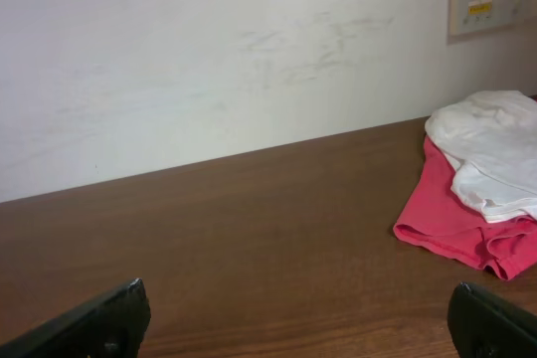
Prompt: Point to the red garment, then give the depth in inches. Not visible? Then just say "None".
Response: (450,224), 13.7 in

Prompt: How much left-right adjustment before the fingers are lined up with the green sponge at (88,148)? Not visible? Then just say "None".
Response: None

